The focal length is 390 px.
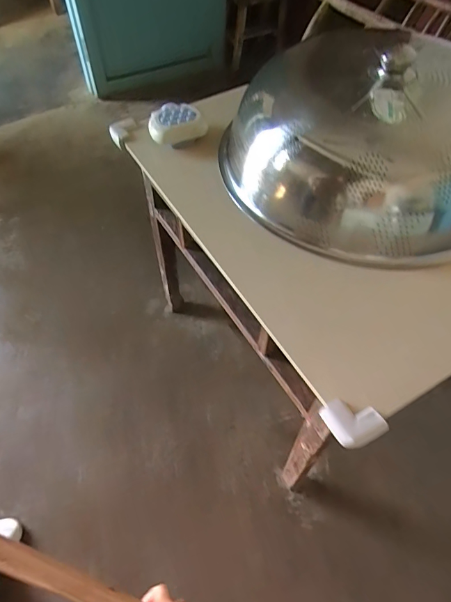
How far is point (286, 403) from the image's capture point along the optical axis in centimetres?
121.2

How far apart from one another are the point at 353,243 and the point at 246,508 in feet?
2.513

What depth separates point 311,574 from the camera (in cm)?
99.8

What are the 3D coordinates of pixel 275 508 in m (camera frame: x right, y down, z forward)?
(0.134, 0.573, 1.069)

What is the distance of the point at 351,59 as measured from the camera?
1065 millimetres

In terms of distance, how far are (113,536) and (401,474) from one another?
82.6 cm

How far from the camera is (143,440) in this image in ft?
3.815

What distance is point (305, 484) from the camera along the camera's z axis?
1.109 metres

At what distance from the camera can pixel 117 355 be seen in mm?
1363

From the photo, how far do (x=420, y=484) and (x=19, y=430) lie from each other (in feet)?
3.990

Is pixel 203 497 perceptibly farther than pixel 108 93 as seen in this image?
No

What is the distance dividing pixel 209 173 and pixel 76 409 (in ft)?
2.780

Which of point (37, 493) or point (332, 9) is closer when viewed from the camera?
point (37, 493)

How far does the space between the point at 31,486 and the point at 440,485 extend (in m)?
1.167

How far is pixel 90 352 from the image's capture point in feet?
4.454

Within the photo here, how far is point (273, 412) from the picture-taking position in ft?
3.983

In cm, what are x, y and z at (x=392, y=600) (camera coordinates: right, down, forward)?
(41.1, 74.5, 97.2)

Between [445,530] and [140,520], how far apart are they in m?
0.830

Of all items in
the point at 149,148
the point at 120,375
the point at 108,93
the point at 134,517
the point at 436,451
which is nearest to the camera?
the point at 149,148

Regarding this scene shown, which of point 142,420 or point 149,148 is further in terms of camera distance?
point 142,420

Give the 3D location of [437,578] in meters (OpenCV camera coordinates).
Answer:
(0.540, 0.714, 1.013)

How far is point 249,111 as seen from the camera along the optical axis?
2.508 feet

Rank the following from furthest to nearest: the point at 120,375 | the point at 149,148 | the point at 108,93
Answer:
1. the point at 108,93
2. the point at 120,375
3. the point at 149,148
